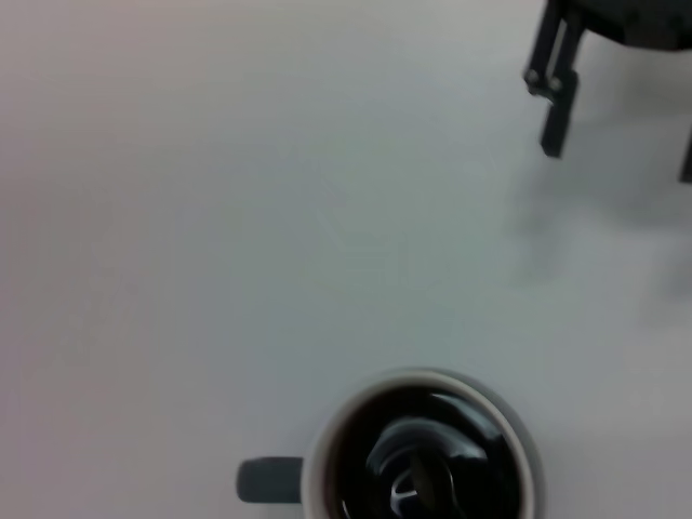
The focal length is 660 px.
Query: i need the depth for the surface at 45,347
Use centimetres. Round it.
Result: 37 centimetres
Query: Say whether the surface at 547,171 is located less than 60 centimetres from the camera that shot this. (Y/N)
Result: Y
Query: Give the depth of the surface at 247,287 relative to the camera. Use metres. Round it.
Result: 0.35 metres
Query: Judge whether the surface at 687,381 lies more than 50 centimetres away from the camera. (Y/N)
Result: N
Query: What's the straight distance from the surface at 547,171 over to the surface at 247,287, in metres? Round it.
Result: 0.17 metres
